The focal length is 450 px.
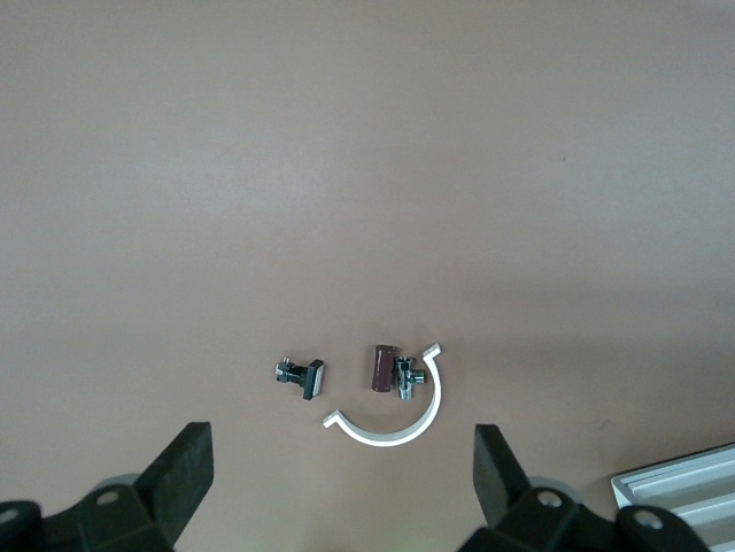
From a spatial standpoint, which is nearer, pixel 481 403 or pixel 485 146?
pixel 485 146

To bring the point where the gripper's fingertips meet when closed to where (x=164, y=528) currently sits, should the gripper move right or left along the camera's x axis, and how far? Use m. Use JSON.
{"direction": "left", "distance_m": 0.045}

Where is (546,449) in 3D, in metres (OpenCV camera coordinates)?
(0.256, 0.245, 0.647)

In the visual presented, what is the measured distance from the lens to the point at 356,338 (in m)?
0.635

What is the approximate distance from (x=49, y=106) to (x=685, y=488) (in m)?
1.030

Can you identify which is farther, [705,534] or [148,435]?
[148,435]

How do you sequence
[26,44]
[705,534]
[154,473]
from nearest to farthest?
[154,473] < [705,534] < [26,44]

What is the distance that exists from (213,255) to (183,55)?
27.1cm

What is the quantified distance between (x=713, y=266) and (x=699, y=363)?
0.139m

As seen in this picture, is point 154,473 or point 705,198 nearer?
point 154,473

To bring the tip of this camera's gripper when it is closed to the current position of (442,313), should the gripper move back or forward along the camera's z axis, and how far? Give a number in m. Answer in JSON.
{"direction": "forward", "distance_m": 0.462}

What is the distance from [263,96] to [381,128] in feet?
0.541

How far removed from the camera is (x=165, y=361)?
64.9cm

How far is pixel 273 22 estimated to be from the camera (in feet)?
1.915

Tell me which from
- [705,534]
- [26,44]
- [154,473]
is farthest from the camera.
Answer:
[26,44]

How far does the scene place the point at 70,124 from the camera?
610mm

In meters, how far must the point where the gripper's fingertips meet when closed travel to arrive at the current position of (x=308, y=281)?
0.473

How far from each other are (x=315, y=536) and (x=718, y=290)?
2.241 feet

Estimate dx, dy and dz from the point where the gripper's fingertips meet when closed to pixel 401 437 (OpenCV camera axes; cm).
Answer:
(5.3, 16.1, 46.9)

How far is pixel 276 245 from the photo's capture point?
2.041 feet

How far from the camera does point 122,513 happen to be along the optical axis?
0.333 ft

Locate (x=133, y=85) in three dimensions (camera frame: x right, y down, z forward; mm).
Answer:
(-323, -265, 600)

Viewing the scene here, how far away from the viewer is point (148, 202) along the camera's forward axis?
0.620 metres

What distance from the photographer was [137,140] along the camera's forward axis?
0.610 meters

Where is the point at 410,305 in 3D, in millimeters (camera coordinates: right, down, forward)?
(55, 34, 626)

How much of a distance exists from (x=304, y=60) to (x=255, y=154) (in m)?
0.141

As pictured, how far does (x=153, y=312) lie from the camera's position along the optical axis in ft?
2.101
